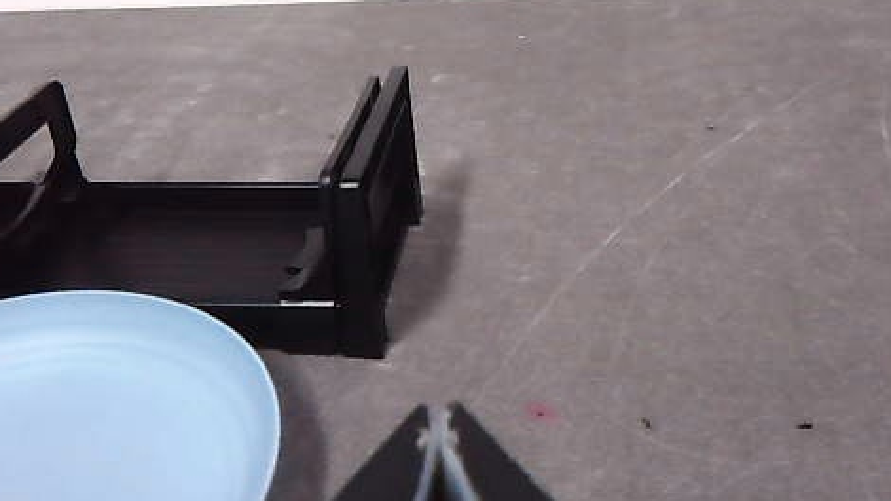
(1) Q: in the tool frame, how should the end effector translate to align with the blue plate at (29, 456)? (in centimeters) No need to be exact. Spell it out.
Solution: Fifteen centimetres to the left, eleven centimetres down.
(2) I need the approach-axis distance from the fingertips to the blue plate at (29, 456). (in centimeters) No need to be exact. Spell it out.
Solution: Fifteen centimetres.
